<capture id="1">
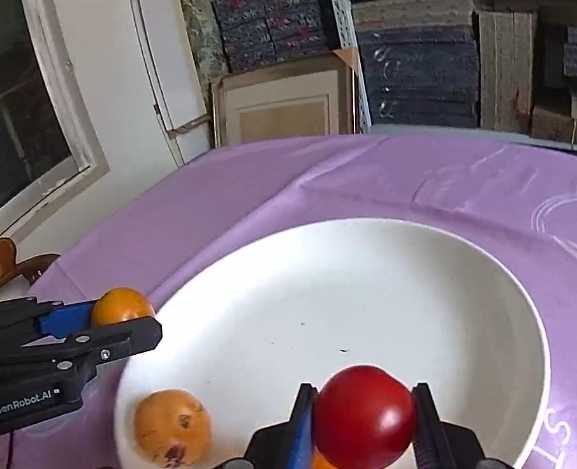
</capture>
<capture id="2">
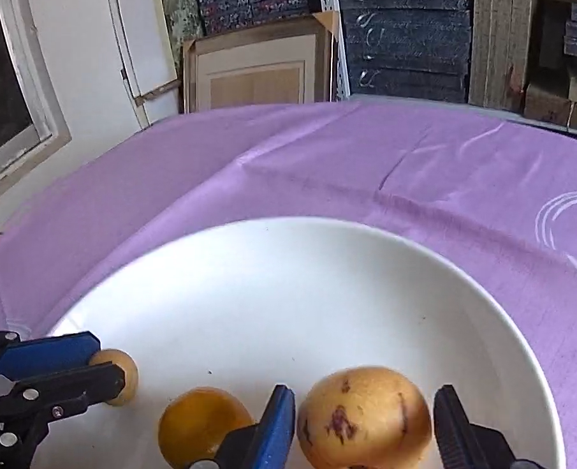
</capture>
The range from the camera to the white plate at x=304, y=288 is 0.206 m.
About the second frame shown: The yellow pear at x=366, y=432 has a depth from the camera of 0.087 m.
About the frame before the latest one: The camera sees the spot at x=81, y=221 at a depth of 1.302 m.
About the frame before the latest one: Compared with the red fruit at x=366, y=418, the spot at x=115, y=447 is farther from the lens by 0.133 m.
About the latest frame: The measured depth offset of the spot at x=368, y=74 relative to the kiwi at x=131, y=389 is 1.003 m.
